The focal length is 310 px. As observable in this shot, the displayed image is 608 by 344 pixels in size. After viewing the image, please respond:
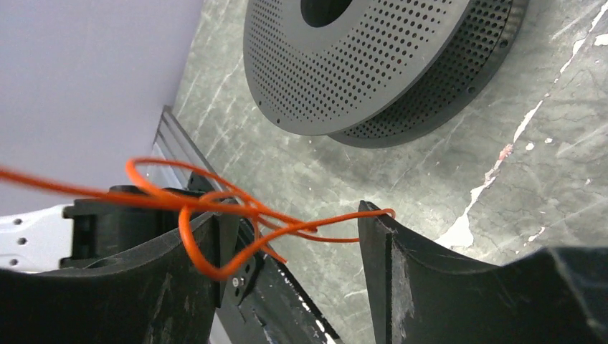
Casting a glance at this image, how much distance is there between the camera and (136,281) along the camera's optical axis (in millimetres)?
64

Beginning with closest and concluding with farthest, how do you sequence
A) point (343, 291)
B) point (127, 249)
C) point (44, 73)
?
point (343, 291) < point (127, 249) < point (44, 73)

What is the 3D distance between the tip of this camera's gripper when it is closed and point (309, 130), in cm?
7.0

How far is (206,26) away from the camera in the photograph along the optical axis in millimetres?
485

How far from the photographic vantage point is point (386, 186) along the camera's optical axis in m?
0.234

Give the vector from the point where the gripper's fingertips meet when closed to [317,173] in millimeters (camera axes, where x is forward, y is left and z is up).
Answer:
(139, -13, 16)

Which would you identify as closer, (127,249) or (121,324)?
(121,324)

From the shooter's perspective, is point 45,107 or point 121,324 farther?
point 45,107

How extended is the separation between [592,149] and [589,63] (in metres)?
0.044

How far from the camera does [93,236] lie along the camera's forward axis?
28.3cm

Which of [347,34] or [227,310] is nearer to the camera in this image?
[347,34]

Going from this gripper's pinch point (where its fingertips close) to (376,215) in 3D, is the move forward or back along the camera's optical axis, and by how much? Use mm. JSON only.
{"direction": "back", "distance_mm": 29}

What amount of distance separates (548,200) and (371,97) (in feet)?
0.357

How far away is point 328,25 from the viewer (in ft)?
0.659

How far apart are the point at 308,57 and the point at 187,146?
348 mm

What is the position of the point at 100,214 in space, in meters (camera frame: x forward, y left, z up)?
(0.285, 0.193, -0.041)

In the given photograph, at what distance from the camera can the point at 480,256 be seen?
0.607 feet

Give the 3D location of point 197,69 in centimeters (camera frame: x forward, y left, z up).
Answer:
(49.5, 17.9, 16.1)

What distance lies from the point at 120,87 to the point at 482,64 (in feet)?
1.770

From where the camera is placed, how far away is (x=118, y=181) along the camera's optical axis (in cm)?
60.0

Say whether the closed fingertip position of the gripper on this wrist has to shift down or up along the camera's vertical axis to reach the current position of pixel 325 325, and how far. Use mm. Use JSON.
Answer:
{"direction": "down", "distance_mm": 114}

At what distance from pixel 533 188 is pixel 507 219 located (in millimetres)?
22

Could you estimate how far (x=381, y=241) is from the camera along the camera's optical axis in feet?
0.325

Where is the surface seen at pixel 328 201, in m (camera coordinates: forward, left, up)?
(0.275, -0.016, -0.027)

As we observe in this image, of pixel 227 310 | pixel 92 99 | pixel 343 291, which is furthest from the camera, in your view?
pixel 92 99

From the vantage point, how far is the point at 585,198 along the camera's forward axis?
15.3 centimetres

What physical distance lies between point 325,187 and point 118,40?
433 mm
